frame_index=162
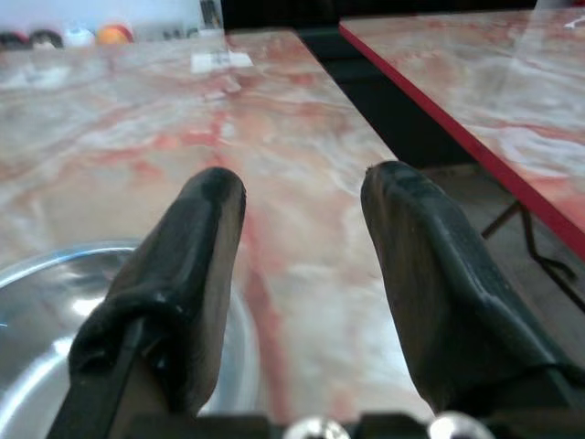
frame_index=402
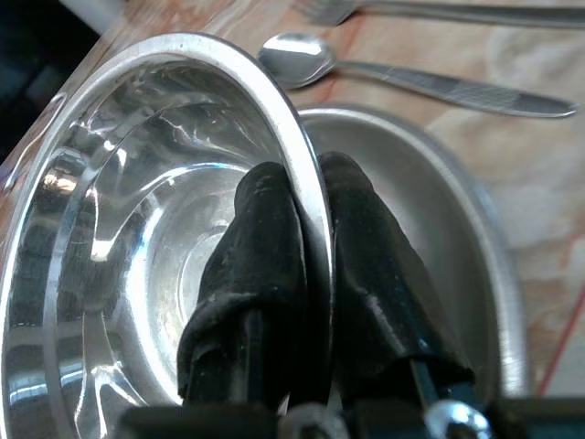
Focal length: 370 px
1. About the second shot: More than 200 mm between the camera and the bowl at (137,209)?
No.
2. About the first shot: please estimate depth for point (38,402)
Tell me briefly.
About 153 mm.
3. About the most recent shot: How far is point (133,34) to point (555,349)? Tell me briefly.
Close to 649 mm.
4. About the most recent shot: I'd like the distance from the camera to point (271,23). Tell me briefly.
It's 283 mm away.
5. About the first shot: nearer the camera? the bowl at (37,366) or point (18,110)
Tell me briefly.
The bowl at (37,366), I think.
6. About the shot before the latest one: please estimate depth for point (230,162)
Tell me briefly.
The camera is 333 mm from point (230,162).
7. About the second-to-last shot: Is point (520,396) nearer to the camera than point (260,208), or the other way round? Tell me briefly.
point (520,396)
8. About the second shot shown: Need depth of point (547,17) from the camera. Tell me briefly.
I'd estimate 140 mm.
